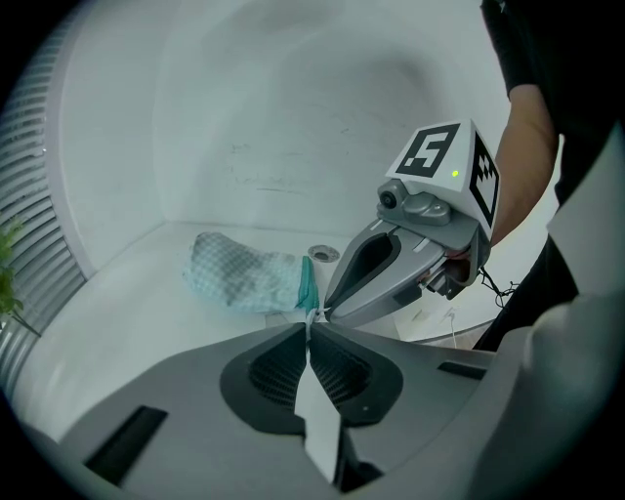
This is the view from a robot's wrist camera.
> what depth is the pouch @ 244,278 at
191 mm
> What's the distance from my viewpoint to the spot at pixel 237,189?
349 mm
> what is distance of the spot at pixel 394,335 to the camera
164 mm
